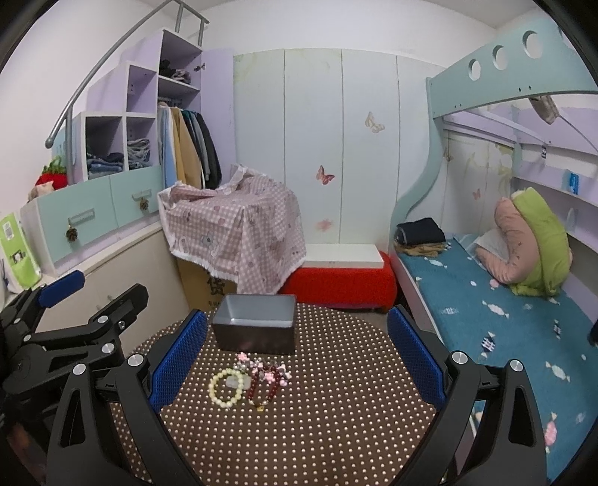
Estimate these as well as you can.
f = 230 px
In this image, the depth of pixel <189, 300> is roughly 120 centimetres.
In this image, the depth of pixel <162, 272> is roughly 100 centimetres.
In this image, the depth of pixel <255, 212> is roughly 102 centimetres.
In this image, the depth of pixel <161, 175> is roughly 106 centimetres.
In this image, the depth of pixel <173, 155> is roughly 106 centimetres.
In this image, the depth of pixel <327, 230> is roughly 171 centimetres.
